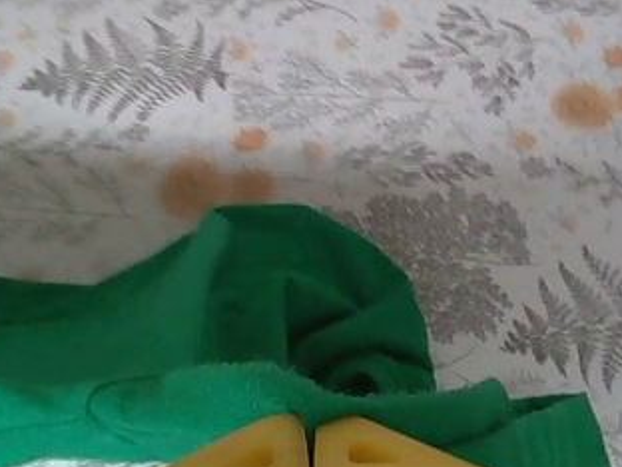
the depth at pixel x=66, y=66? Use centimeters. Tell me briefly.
In camera coordinates, pixel x=66, y=66 has a depth of 58.2cm.
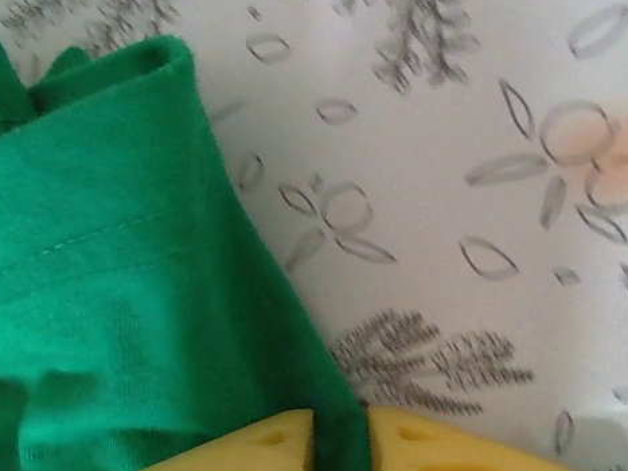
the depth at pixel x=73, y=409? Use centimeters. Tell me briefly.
In camera coordinates, pixel x=73, y=409 has a depth of 8.8cm.
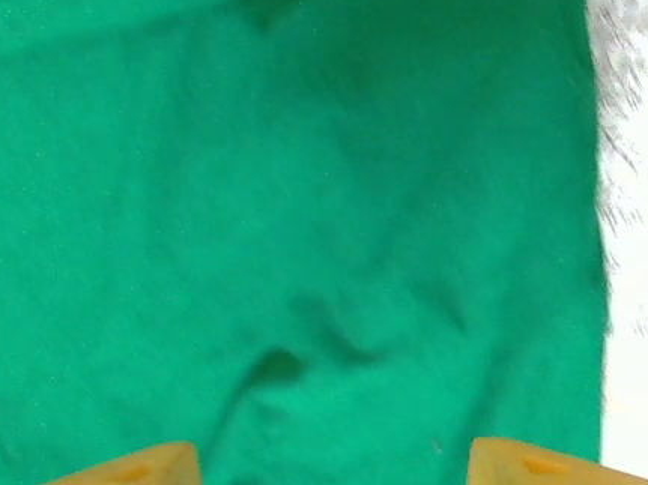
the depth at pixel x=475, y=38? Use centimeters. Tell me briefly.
In camera coordinates, pixel x=475, y=38 has a depth of 18.5cm.
